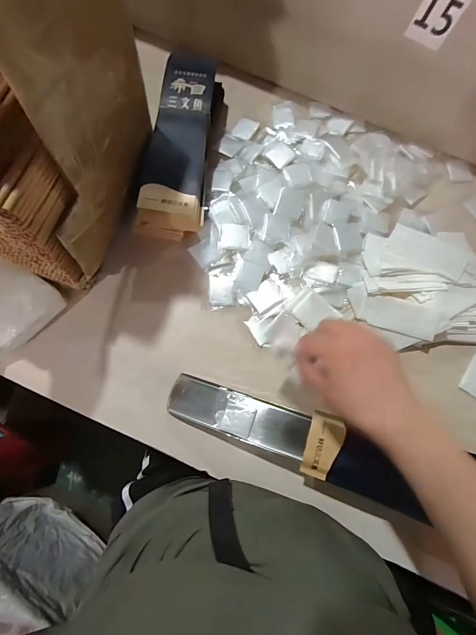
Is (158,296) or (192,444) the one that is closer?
(192,444)

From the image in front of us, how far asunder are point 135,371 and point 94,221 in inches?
7.74

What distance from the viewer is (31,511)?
70.5cm

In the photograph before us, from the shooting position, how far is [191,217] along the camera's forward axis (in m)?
0.419

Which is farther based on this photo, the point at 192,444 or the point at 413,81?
the point at 413,81

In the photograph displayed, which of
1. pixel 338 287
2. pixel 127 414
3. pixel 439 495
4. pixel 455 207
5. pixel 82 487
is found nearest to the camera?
pixel 439 495

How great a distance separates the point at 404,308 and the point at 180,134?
0.401m

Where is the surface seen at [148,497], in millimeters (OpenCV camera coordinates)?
(-120, 241, 411)

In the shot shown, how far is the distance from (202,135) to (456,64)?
1.259 ft

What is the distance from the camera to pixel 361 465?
38.4 cm

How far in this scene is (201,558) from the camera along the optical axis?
0.271m

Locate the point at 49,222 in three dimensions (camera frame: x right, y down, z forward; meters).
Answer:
(-0.195, -0.099, 0.318)

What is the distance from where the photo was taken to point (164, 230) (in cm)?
43.9

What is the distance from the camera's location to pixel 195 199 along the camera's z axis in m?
0.419

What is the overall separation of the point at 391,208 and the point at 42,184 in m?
0.472

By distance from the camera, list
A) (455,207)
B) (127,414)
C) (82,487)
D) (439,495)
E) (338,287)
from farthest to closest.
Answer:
1. (82,487)
2. (455,207)
3. (338,287)
4. (127,414)
5. (439,495)

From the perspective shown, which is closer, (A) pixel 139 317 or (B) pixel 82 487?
(A) pixel 139 317

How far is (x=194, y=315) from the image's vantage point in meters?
0.445

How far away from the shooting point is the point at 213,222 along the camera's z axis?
459 mm

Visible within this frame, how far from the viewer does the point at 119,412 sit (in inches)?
15.86

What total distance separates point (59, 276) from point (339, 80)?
1.731ft

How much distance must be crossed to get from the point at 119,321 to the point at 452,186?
0.561 m

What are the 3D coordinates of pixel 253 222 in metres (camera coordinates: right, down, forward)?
(0.023, -0.140, 0.459)
